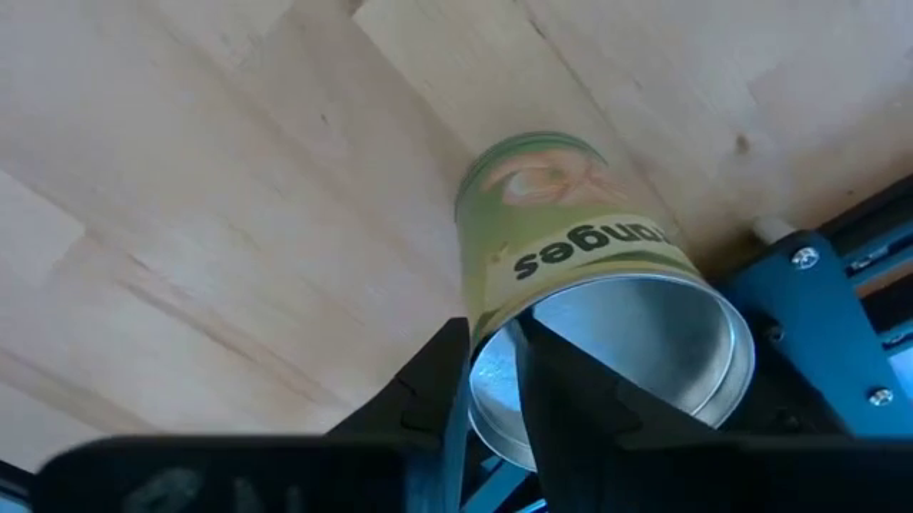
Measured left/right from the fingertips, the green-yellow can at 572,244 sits 1.6 cm to the right.
